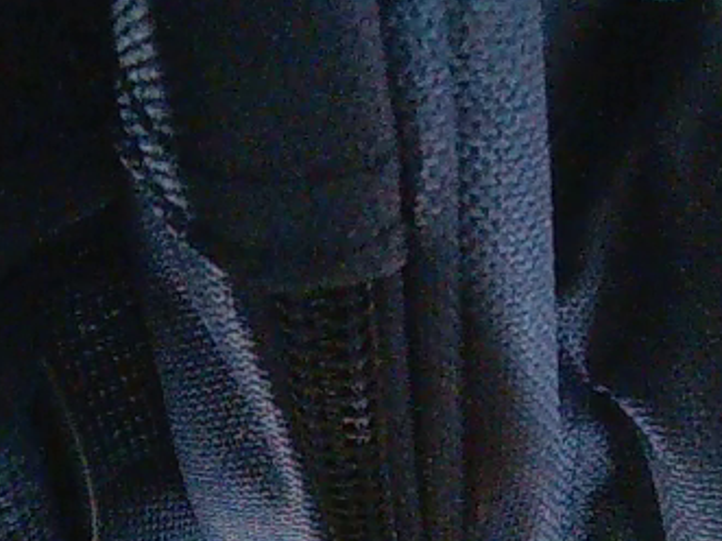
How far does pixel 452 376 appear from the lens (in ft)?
0.276

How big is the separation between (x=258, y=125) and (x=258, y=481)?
0.143 feet

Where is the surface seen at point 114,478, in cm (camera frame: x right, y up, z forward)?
(-2.9, -2.5, 10.1)

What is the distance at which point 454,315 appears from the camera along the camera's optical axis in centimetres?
8.3

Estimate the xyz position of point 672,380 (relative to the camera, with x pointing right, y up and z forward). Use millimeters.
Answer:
(40, -14, 107)

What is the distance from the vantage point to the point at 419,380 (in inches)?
3.23

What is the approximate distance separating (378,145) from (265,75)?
0.035 feet

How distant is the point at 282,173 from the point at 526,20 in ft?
0.085

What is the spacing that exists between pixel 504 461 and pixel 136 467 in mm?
44

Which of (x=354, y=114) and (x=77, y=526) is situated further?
(x=77, y=526)

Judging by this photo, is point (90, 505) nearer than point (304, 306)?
No

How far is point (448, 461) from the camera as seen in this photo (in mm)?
85

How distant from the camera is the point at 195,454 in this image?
10.1 centimetres

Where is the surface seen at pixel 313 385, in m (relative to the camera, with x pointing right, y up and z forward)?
(-0.004, -0.011, 0.080)

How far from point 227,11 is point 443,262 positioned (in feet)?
0.093

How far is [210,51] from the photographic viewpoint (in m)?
0.071

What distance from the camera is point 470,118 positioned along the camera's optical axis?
8.0 centimetres

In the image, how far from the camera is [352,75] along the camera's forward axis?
7.1 cm

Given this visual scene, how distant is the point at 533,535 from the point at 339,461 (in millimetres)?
29

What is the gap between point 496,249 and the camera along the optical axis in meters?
0.084

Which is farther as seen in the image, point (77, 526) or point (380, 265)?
point (77, 526)
